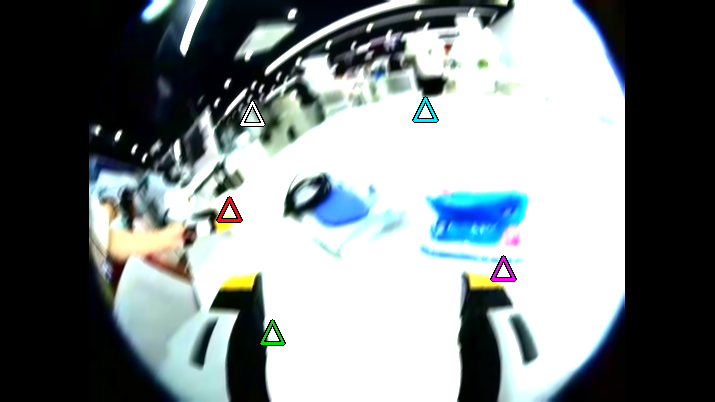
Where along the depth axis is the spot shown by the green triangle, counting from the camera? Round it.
15 cm
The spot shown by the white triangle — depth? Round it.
404 cm
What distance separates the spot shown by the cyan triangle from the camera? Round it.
64 cm
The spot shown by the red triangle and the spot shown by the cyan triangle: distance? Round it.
76 cm
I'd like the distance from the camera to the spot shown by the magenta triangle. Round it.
13 cm
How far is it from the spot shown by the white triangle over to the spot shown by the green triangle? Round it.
558 cm
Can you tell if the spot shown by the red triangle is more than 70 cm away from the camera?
no
